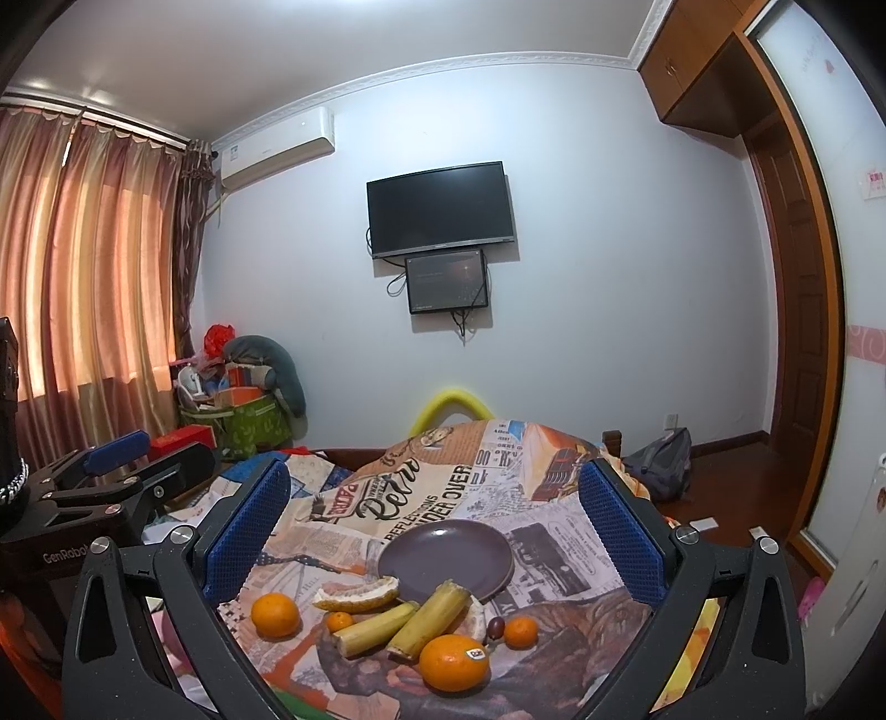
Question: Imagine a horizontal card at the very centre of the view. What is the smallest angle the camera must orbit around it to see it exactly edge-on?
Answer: 7°

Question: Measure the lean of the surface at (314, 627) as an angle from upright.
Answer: 90°

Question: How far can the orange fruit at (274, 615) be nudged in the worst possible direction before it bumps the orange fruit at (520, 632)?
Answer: 23.7 cm

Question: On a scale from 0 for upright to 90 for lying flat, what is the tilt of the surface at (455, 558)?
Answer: 80°

